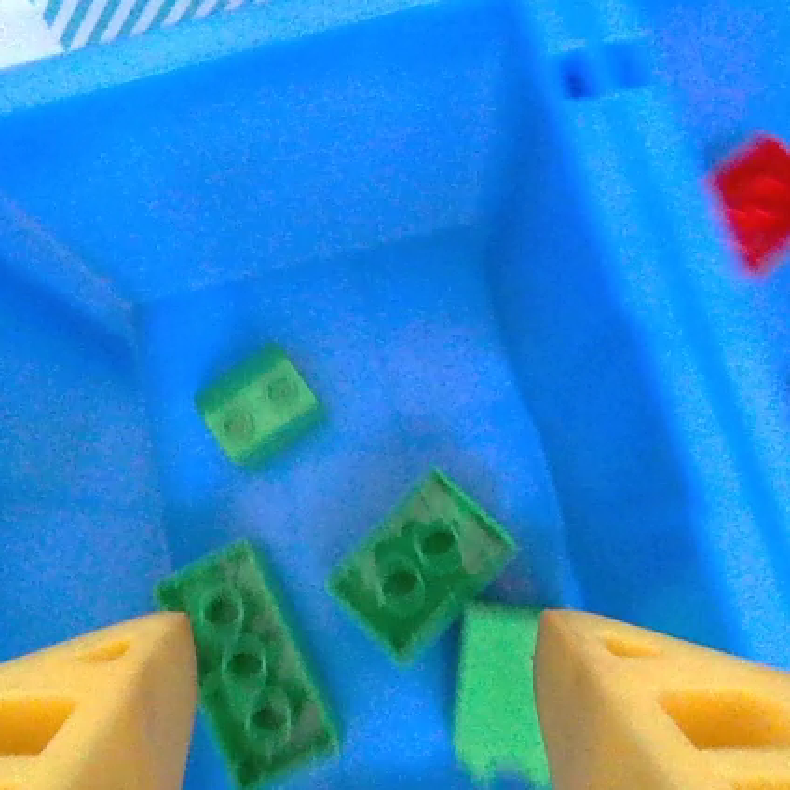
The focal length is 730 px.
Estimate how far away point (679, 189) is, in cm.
14.0
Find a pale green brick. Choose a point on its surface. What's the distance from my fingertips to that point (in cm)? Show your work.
Where the fingertips would meet: at (364, 651), depth ≈ 9.3 cm
Pale green brick: at (500, 699), depth ≈ 19.3 cm
Ahead = object depth - fingertip depth = 19.3 - 9.3 = 10.0 cm
Right of the fingertips ≈ 3.7 cm
Down from the fingertips ≈ 5.1 cm
Total distance = √(ahead² + right² + down²) = √(10.0² + 3.7² + 5.1²) = 11.8 cm
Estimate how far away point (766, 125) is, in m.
0.23
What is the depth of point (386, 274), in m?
0.25
